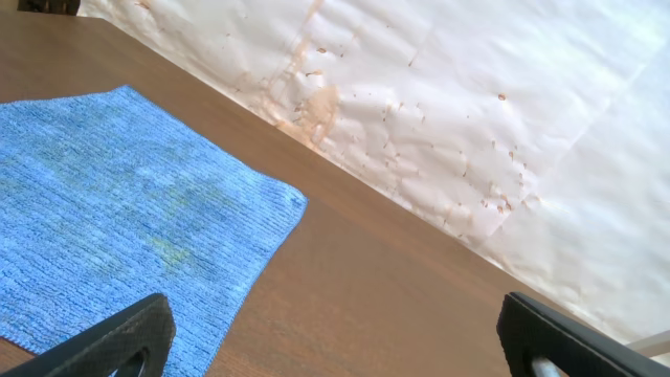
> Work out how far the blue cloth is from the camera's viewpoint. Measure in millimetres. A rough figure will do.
About 307 millimetres.
